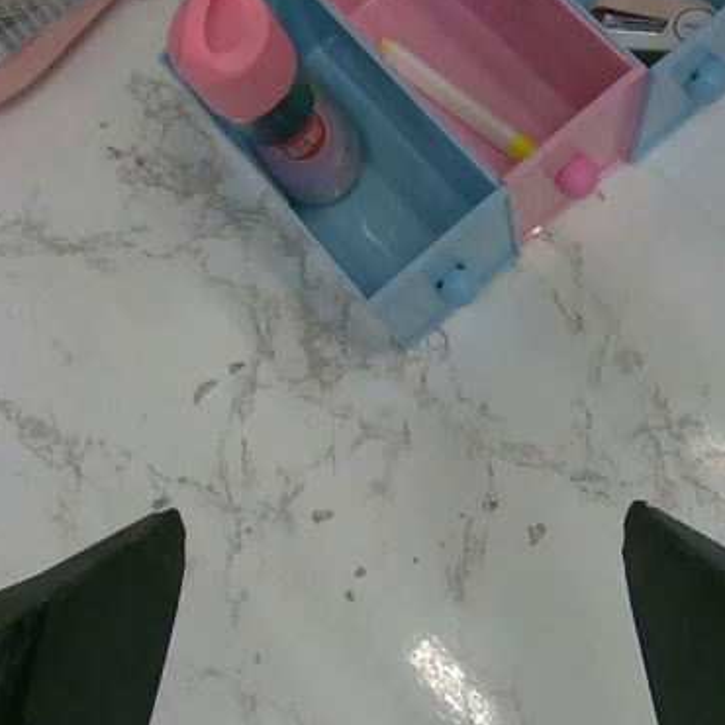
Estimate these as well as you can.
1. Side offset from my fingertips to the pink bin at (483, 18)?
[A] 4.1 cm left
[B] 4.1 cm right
B
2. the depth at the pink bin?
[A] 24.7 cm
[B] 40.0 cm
B
